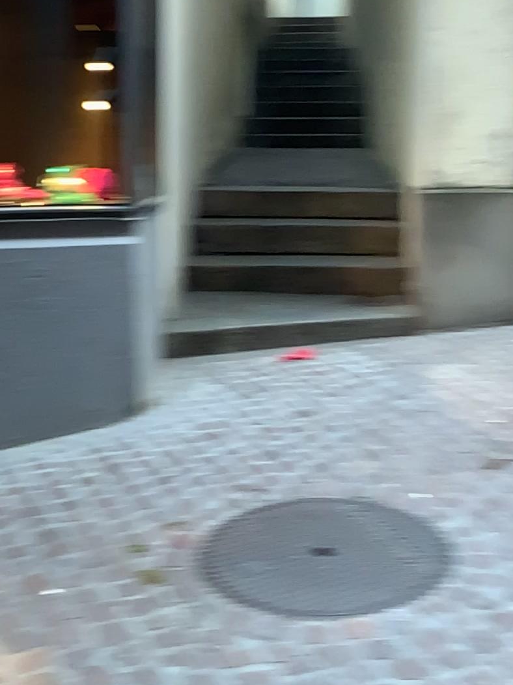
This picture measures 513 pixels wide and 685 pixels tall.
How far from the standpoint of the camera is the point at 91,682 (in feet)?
8.07

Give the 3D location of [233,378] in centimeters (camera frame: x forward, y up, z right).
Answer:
(465, -16, -10)

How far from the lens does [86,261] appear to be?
13.6ft

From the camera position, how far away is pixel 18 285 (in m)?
4.02

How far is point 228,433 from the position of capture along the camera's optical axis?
13.1 ft

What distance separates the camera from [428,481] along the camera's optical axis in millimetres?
3470

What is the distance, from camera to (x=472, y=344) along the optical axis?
5.00 m

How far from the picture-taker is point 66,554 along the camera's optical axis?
3.08 meters

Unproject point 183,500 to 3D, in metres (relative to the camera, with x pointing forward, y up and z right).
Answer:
(3.41, -0.50, -0.23)

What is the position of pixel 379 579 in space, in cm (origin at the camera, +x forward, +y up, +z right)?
(288, -62, 32)

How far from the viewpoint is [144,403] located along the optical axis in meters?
4.42

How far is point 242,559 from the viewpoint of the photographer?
3008 mm
